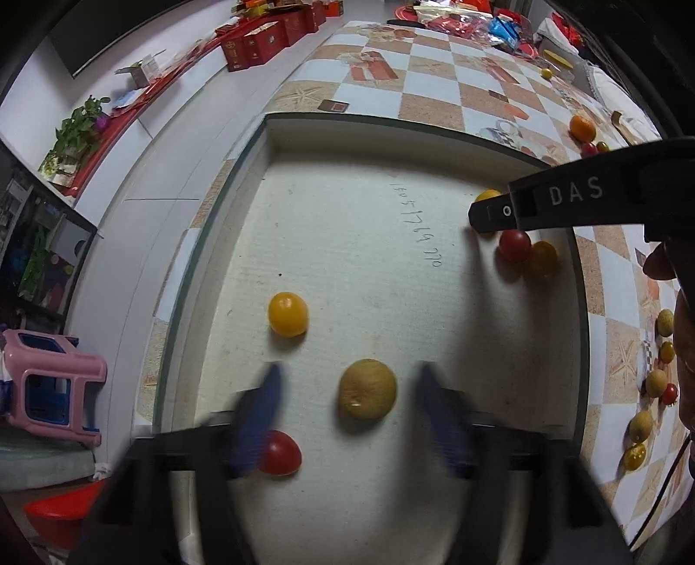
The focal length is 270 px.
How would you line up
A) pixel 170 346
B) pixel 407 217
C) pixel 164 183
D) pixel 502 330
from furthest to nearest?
1. pixel 164 183
2. pixel 407 217
3. pixel 502 330
4. pixel 170 346

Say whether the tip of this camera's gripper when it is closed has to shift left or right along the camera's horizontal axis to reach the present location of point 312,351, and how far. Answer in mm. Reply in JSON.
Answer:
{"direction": "left", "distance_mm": 19}

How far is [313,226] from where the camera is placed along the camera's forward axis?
0.154m

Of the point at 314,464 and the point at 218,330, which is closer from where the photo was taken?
the point at 314,464

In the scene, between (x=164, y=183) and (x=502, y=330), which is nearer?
(x=502, y=330)

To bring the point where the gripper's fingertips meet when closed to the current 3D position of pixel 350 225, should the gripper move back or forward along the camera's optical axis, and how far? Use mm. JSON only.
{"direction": "forward", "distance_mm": 22}

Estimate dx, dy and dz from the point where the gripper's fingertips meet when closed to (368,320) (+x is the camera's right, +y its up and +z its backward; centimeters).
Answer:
(0.9, 2.3, -0.5)

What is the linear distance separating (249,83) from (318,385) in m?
1.750

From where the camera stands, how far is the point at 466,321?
5.29 inches

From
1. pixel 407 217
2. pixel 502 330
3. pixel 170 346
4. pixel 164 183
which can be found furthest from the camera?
pixel 164 183

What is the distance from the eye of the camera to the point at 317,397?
124 millimetres

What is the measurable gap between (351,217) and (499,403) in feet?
0.448

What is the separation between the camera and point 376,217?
0.506 ft

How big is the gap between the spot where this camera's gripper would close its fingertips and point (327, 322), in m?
0.025

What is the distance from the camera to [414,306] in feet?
0.450

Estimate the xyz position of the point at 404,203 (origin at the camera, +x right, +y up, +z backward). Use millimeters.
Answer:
(34, 58, -157)

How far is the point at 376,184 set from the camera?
162 mm

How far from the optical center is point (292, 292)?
0.465ft

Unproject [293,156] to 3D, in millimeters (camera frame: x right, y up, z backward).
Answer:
(-41, 103, -174)

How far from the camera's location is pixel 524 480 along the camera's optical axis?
10.5 centimetres

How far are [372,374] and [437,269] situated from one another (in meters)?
0.072

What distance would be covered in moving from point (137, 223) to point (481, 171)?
125.9 cm

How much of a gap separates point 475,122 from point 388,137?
0.118m

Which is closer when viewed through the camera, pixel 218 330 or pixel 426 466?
pixel 426 466

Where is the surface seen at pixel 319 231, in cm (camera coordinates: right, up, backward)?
(-1.8, 3.8, -15.2)

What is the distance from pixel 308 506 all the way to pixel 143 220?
1.230 meters

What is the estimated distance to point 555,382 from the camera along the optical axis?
0.385ft
